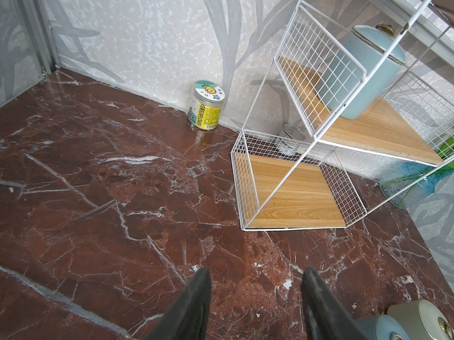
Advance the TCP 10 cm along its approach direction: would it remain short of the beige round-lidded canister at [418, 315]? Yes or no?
yes
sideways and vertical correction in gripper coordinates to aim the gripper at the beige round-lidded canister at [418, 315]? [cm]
right: 30.3 cm, then down: 30.0 cm
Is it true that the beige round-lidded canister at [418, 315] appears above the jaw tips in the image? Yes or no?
no
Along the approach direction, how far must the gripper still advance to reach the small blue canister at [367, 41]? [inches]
7.8 in
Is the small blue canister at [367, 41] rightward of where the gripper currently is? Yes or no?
yes
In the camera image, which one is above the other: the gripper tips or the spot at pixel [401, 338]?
the gripper tips
